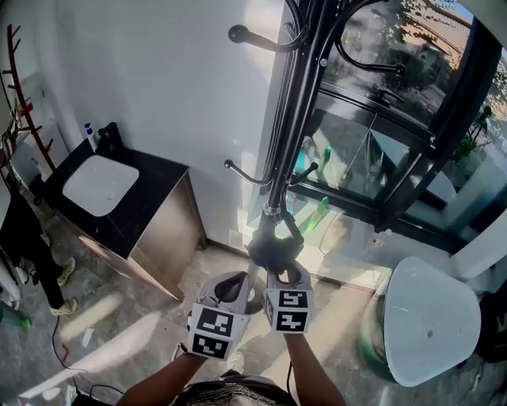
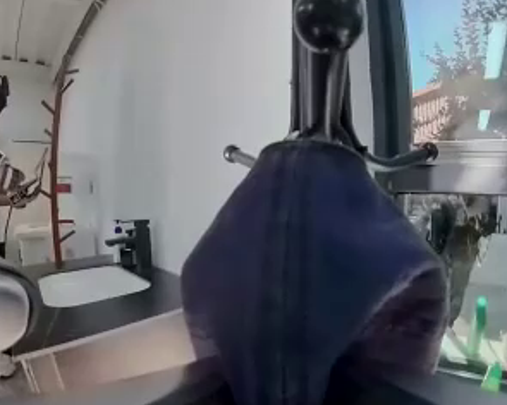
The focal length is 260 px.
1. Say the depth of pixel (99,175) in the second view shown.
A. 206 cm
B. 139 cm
B. 139 cm
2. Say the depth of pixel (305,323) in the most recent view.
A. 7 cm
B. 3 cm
A. 7 cm
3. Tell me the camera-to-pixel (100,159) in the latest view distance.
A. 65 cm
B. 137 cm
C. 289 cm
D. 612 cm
B. 137 cm
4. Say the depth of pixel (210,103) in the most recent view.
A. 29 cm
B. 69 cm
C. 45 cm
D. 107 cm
B. 69 cm
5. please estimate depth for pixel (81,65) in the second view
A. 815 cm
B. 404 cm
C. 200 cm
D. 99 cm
C. 200 cm
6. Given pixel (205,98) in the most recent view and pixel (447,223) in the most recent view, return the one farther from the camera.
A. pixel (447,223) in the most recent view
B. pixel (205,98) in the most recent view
B. pixel (205,98) in the most recent view
